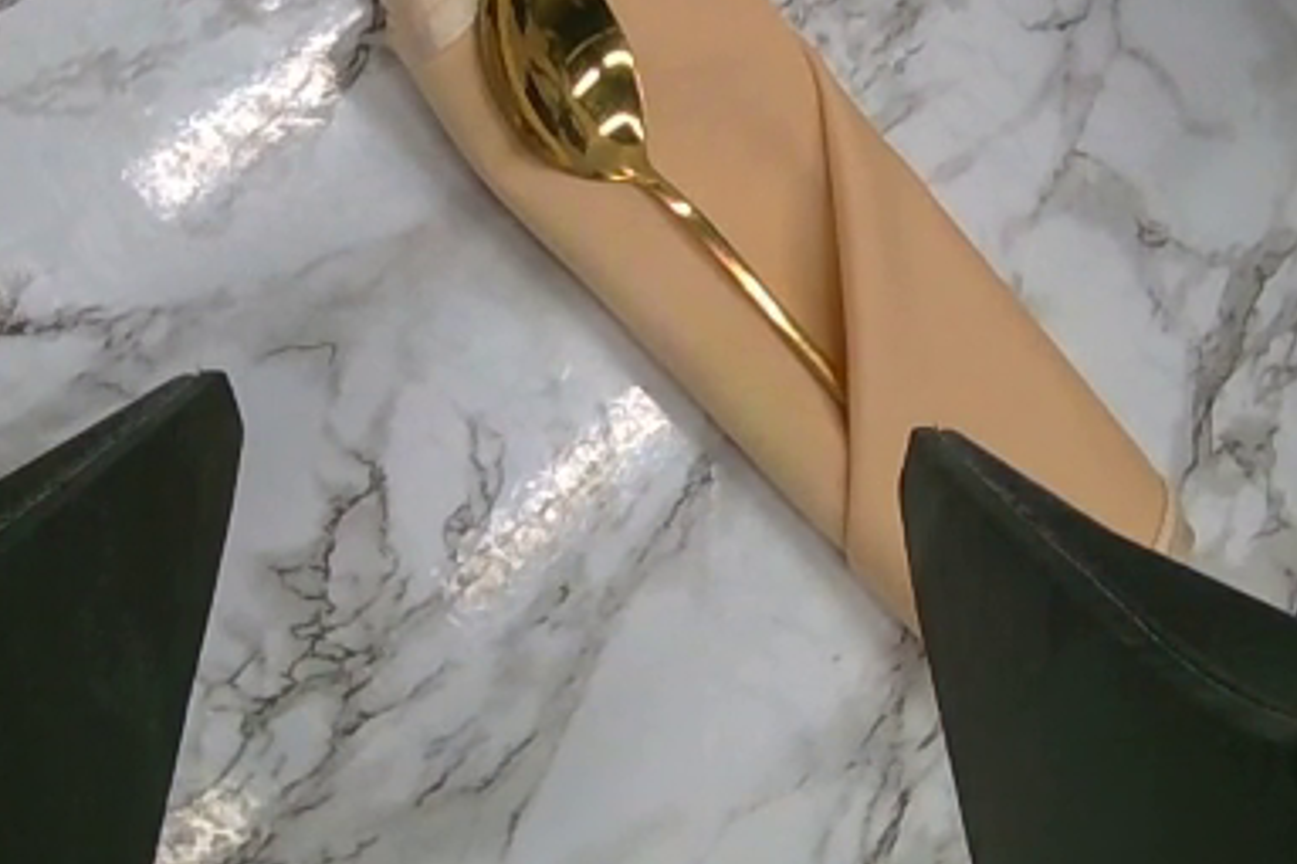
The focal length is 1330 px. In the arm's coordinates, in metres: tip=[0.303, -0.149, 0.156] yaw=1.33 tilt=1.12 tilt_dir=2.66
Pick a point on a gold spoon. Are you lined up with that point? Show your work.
Gold spoon: pixel (557, 55)
Spot straight below the gripper: (287, 498)
Gap right in the image ≈ 0.047 m
Gap up in the image ≈ 0.094 m
Image right, in the arm's axes = (cos(yaw), sin(yaw)) = (cos(1.33), sin(1.33)) = (0.238, 0.971)
Image up, in the arm's axes = (-sin(yaw), cos(yaw)) = (-0.971, 0.238)
Move = gap right * image right + gap up * image up = 0.047 * (0.238, 0.971) + 0.094 * (-0.971, 0.238) = (-0.080, 0.068) m
Target = tip + move = (0.303, -0.149) + (-0.080, 0.068) = (0.223, -0.081) m
Distance to move = sqrt((-0.080)^2 + 0.068^2) = 0.105 m
Lined up (within 0.02 m)? 0.105 >= 0.02, so no
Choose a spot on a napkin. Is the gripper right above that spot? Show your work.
Napkin: pixel (753, 133)
Spot straight below the gripper: (287, 498)
Gap right in the image ≈ 0.103 m
Gap up in the image ≈ 0.087 m
Image right, in the arm's axes = (cos(yaw), sin(yaw)) = (cos(1.33), sin(1.33)) = (0.238, 0.971)
Image up, in the arm's axes = (-sin(yaw), cos(yaw)) = (-0.971, 0.238)
Move = gap right * image right + gap up * image up = 0.103 * (0.238, 0.971) + 0.087 * (-0.971, 0.238) = (-0.060, 0.121) m
Target = tip + move = (0.303, -0.149) + (-0.060, 0.121) = (0.243, -0.028) m
Distance to move = sqrt((-0.060)^2 + 0.121^2) = 0.135 m
Lined up (within 0.02 m)? 0.135 >= 0.02, so no
